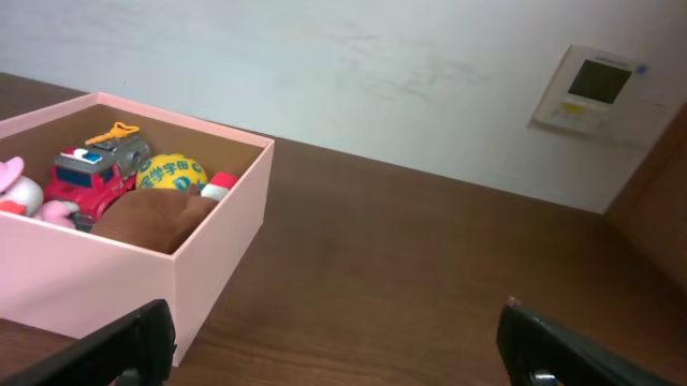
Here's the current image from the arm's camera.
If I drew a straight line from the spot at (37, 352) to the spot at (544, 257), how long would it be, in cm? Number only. 55.0
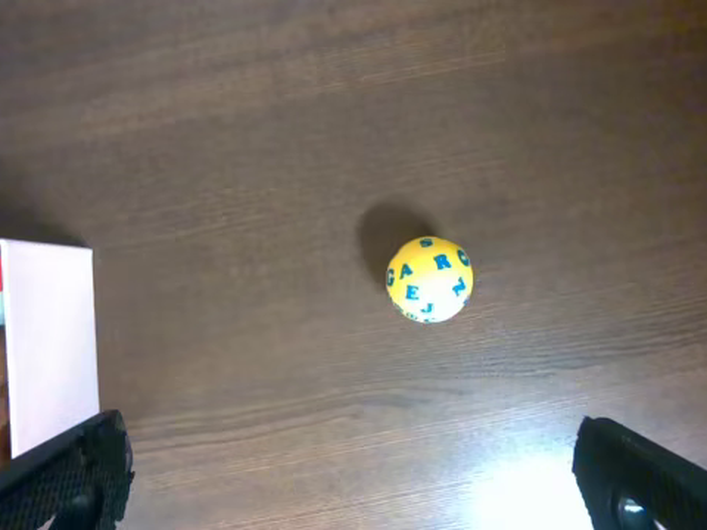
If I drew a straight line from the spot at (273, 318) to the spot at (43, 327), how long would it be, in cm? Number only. 16.2
